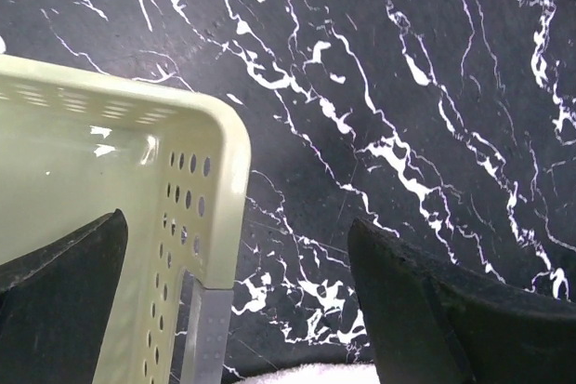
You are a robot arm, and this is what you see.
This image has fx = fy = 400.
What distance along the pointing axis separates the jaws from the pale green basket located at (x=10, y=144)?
approx. 4.7 centimeters

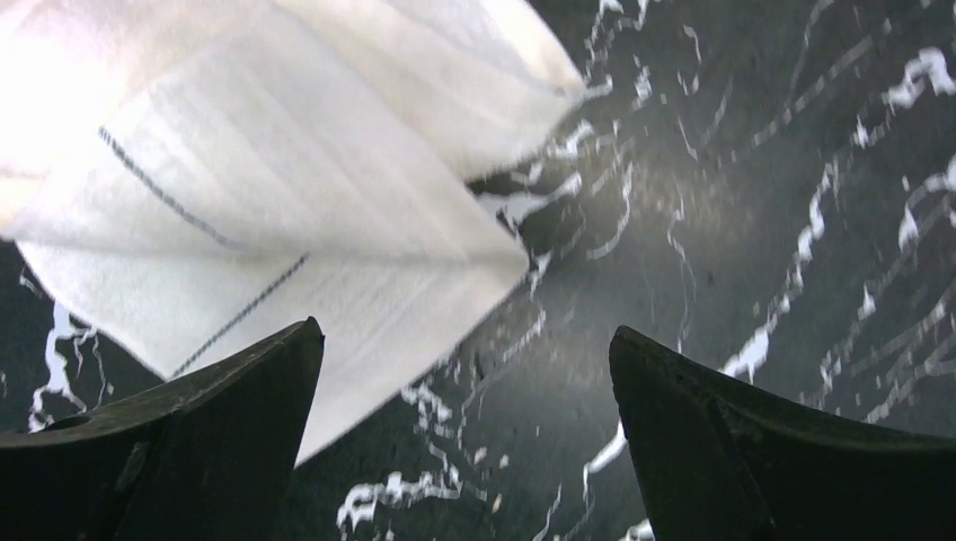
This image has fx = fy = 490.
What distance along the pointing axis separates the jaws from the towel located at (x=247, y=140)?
approx. 4.7 centimeters

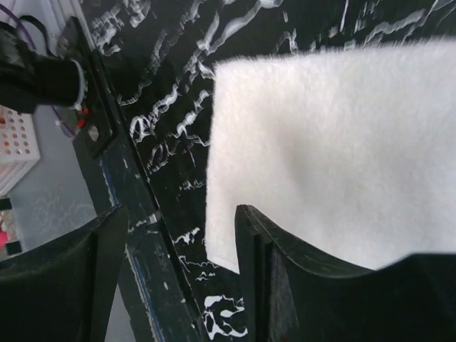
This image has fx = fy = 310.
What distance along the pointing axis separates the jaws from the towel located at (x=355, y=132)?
approx. 5.4 centimeters

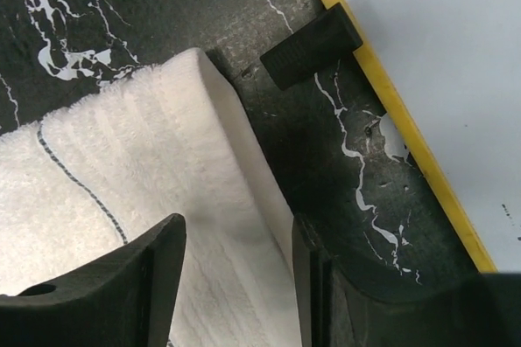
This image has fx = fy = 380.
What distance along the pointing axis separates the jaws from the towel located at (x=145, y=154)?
approx. 1.5 centimeters

